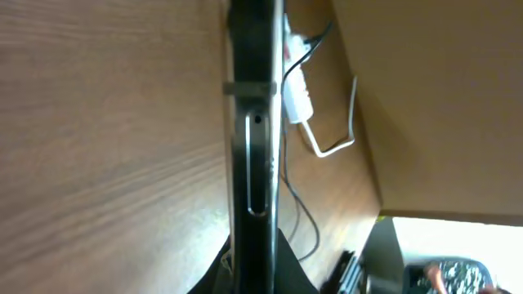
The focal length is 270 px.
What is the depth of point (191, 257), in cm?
30.1
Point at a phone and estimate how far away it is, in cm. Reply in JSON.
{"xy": [257, 147], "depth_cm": 5.6}
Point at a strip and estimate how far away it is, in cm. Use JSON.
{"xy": [296, 92], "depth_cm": 49.0}
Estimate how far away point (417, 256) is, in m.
2.239
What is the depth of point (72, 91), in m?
0.236
